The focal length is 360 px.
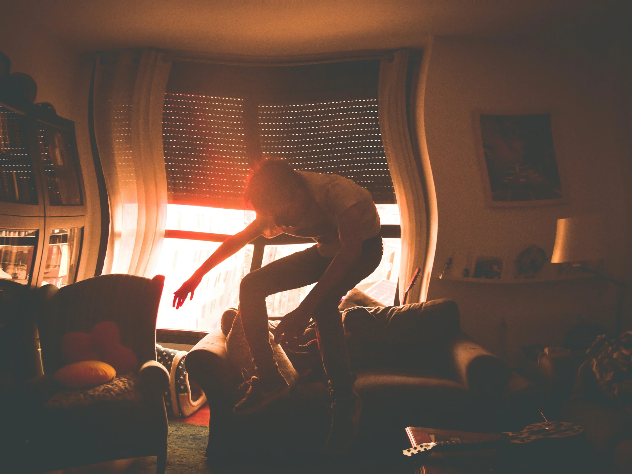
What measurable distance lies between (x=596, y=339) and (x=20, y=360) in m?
3.36

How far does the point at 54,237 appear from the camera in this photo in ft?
7.95

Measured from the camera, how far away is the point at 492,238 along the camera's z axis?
111 inches

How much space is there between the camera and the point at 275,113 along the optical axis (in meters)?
3.22

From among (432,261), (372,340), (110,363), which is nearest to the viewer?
(110,363)

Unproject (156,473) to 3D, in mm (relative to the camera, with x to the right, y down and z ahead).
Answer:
(-766, 1138, 1719)

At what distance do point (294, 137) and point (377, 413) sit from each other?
7.58ft

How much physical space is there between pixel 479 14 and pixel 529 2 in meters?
0.29

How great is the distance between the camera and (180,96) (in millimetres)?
3200

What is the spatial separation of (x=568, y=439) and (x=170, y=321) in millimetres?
3094

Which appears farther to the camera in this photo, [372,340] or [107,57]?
[107,57]

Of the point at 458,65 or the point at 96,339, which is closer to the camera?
the point at 96,339

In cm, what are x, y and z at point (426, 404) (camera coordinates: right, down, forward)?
(59, 89, 194)

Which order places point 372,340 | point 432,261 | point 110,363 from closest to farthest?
point 110,363 < point 372,340 < point 432,261

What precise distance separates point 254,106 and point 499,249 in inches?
93.1

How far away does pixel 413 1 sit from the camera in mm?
2354

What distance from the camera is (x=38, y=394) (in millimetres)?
1631

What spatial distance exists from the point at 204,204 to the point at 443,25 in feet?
7.92

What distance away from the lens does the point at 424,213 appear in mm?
3026

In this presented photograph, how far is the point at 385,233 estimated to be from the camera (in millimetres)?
3223

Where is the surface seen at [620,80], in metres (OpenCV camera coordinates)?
(2.25, -1.16, 2.74)

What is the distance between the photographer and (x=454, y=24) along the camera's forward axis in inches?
104
